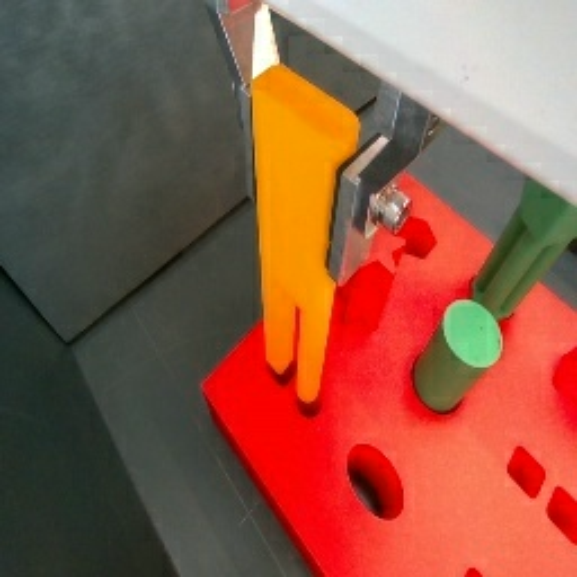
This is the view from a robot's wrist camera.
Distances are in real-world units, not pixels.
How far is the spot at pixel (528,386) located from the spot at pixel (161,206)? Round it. Roughly 12 in in a straight line.
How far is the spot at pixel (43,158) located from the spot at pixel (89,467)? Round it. Roughly 7 in in a straight line.
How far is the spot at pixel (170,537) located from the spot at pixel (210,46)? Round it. Roughly 12 in in a straight line.
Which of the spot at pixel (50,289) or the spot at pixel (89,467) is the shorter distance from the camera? The spot at pixel (89,467) is closer.
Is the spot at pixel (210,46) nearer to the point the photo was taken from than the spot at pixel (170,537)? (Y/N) N
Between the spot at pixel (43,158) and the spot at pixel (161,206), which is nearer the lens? That would be the spot at pixel (43,158).
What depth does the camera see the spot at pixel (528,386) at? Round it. It's 9 in away.
